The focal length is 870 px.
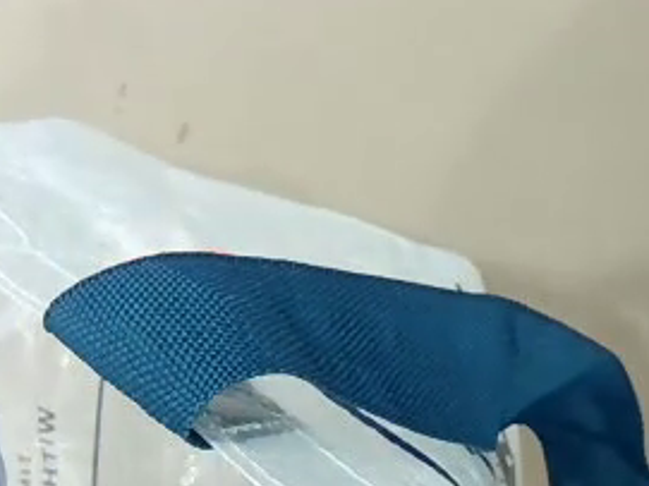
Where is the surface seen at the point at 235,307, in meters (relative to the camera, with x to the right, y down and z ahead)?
(-0.013, 0.009, 0.129)

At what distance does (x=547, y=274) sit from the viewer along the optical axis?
0.36m

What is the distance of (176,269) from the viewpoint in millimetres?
130

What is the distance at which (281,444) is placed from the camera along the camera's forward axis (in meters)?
0.13

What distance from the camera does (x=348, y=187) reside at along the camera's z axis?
0.42 metres

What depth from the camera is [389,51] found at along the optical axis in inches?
16.65

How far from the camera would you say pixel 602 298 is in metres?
0.35

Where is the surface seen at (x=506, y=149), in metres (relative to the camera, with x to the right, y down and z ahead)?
(0.081, -0.043, 0.385)

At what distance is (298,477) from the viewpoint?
0.13 metres

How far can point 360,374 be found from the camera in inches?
5.30

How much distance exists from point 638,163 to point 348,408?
26.1cm

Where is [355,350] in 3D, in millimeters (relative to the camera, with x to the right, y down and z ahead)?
(5, 17, 135)

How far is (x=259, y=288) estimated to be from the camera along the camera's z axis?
13.1cm

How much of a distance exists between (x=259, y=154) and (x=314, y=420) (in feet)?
1.04
